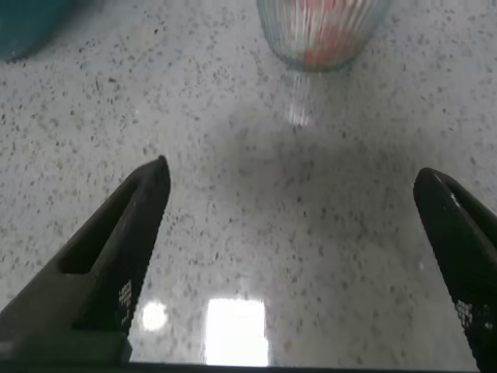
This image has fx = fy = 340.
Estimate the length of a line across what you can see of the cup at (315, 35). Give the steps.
Real size: about 6.1 cm
Endpoints: (264, 35), (369, 35)
Size in the image = 369 - 264 = 105 px
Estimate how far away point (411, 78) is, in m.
0.214
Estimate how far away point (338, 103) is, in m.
0.216
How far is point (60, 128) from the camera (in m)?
0.227
